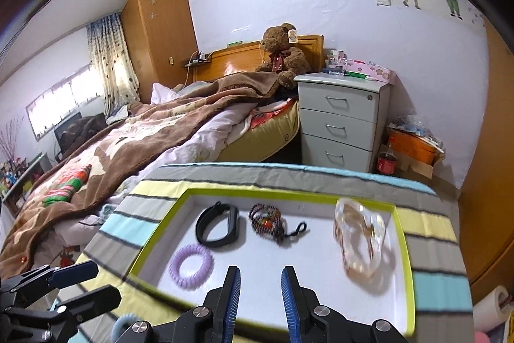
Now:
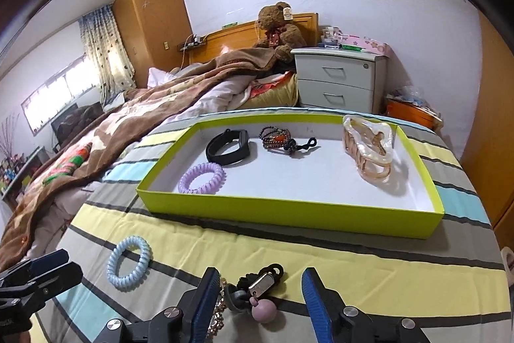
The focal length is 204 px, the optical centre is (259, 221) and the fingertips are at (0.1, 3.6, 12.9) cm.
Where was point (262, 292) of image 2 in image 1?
out of view
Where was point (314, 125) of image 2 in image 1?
[306, 204]
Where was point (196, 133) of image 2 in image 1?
[187, 199]
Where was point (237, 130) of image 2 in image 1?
[228, 204]
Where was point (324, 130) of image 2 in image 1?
[316, 209]
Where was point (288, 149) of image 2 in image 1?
[277, 236]
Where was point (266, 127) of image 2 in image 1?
[256, 204]
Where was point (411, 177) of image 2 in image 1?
[397, 270]
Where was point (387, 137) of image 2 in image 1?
[378, 236]
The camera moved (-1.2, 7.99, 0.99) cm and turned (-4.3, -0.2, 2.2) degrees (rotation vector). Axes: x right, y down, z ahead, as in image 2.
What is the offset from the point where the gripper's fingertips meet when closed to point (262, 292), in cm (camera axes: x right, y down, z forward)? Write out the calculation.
In image 1: out of view, so can't triangulate
Depth by eye ≈ 11.9 cm
Right of the camera ≈ 0.2 cm
Down from the camera ≈ 4.3 cm
From the fingertips = (right, down, depth) − fingertips = (0.2, 4.3, 11.9) − (0.1, 3.6, 12.9) = (0.1, 0.7, -1.0) cm
Would closing now pinch that exact spot? yes
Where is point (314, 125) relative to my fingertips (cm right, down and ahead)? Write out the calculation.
In image 1: (306, 204)
Lens distortion: too large to triangulate
Depth by eye ≈ 22.9 cm
Right of the camera ≈ 7.0 cm
Down from the camera ≈ -12.0 cm
From the fingertips = (right, down, depth) − fingertips = (7.0, -12.0, 22.9) − (0.1, 3.6, 12.9) = (6.9, -15.6, 10.0) cm
Would closing now pinch that exact spot? no
